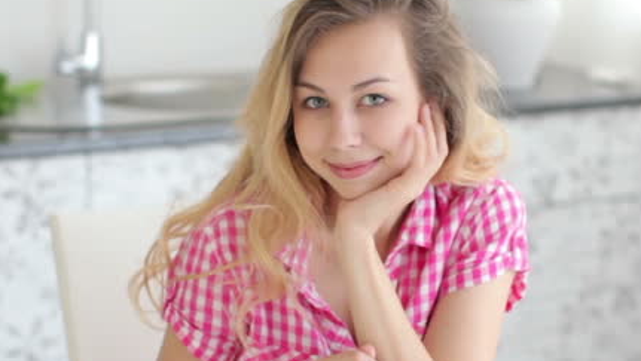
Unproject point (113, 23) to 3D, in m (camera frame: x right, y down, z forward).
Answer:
(-0.44, -0.33, 3.00)

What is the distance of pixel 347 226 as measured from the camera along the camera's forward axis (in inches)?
61.2

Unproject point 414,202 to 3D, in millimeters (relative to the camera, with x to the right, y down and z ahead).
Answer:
(110, 26, 1662)

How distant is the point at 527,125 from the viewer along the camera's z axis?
277 centimetres

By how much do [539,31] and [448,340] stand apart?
1454 millimetres

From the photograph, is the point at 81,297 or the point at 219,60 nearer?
the point at 81,297

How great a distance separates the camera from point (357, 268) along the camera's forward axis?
153 centimetres

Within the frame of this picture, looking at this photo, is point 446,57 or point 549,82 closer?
point 446,57

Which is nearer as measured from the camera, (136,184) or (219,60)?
(136,184)

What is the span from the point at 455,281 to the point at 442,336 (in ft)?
0.22

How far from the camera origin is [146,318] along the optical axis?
5.77 feet

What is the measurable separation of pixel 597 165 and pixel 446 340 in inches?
53.7

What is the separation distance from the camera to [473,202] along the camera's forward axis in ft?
5.48

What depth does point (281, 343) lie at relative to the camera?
1596mm

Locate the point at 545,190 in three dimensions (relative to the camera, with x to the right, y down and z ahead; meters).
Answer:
(0.45, 0.02, 2.82)

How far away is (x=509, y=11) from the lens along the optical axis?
2893 millimetres

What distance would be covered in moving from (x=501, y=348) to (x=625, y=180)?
0.44 meters

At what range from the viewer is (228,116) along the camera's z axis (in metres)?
2.56

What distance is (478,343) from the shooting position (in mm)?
1587

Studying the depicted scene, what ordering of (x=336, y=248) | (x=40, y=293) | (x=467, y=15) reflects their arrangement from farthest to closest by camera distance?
1. (x=467, y=15)
2. (x=40, y=293)
3. (x=336, y=248)

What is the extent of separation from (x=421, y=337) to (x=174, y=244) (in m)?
0.49

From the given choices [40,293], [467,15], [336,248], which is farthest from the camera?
[467,15]

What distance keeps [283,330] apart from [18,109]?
1232mm
